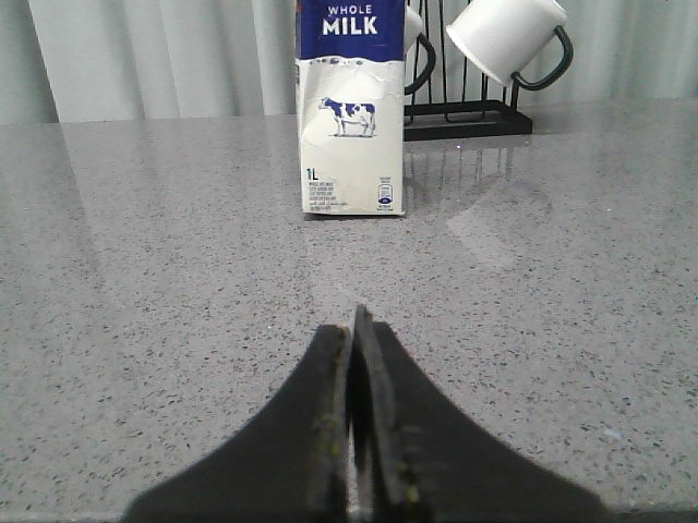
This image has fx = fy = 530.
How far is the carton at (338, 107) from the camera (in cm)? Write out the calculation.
Physical size: about 7.2 cm
Endpoints: (297, 107), (402, 107)
Size in pixels = 402 - 297 = 105 px
Distance from the camera = focal length * physical size / size in pixels = 530 * 7.2 / 105 = 36.3 cm
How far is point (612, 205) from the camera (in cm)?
39.7
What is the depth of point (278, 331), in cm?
26.9
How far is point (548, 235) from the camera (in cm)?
35.6
